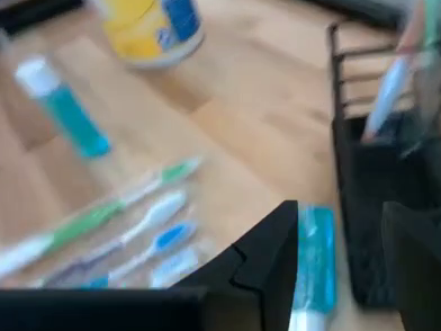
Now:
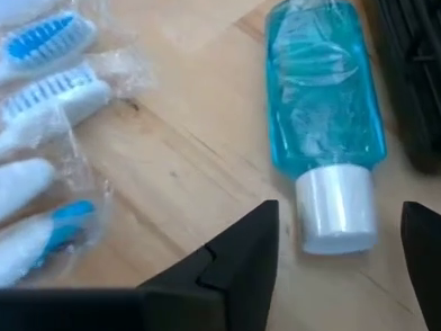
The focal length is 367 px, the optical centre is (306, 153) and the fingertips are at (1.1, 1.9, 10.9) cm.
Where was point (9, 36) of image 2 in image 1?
[158, 236]
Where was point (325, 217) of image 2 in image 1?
out of view
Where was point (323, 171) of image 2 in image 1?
[297, 314]
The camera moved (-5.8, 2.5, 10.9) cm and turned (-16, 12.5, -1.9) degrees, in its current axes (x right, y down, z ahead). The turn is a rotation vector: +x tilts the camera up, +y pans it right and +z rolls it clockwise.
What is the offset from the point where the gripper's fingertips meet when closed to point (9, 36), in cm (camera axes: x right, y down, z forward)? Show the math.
Match in image 1: (158, 236)
Lens distortion: small
Corrected for the turn = (158, 236) rotated by (16, -12.5, 1.9) degrees = (58, 129)
Shift in y = 129 - 36 = 93 px
Pixels from centre = 129 - 153 = -24 px
Depth = (focal length * move down - pixels from centre * move ahead) / shift = (367 * 2.5 - (-24) * 10.9) / 93 = (917.5 - (-261.6)) / 93 = 1179.1 / 93 = 12.7 cm
Right of the camera = (x - centre x) * depth / focal length = (9 - 306) * 12.7 / 367 = -10.3 cm
Down from the camera = (y - centre y) * depth / focal length = (36 - 153) * 12.7 / 367 = -4.0 cm
Offset = (right, down, depth) - fingertips = (-10.3, -4.0, 12.7) - (1.1, 1.9, 10.9) = (-11.4, -5.9, 1.8) cm
Between the fingers? no
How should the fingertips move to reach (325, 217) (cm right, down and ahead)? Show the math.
Match in image 1: out of view, so can't triangulate
Depth ≈ 9.9 cm
Right of the camera = (x - centre x) * depth / focal length = (325 - 306) * 9.9 / 367 = 0.5 cm
Down from the camera = (y - centre y) * depth / focal length = (217 - 153) * 9.9 / 367 = 1.7 cm
Offset = (right, down, depth) - fingertips = (0.5, 1.7, 9.9) - (1.1, 1.9, 10.9) = (-0.6, -0.2, -1.0) cm
Between the fingers? yes
